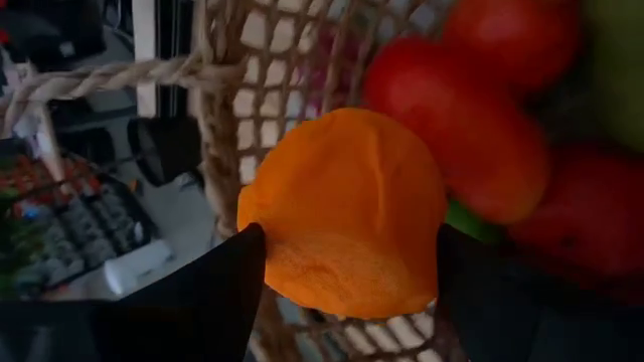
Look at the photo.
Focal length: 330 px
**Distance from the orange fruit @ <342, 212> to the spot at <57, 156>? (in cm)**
The segment joining the spot at <57, 156> and the orange fruit @ <342, 212> has a length of 294.1 cm.

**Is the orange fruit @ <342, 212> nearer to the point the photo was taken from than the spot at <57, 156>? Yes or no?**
yes

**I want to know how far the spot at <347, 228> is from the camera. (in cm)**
In camera coordinates, the spot at <347, 228> has a depth of 10.1 cm.

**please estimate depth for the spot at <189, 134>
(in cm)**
From the viewpoint of this photo, the spot at <189, 134> is 54.7 cm away.

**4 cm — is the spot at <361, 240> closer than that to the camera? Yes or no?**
no

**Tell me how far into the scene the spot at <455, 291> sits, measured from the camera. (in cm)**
The spot at <455, 291> lies at roughly 8.9 cm from the camera.

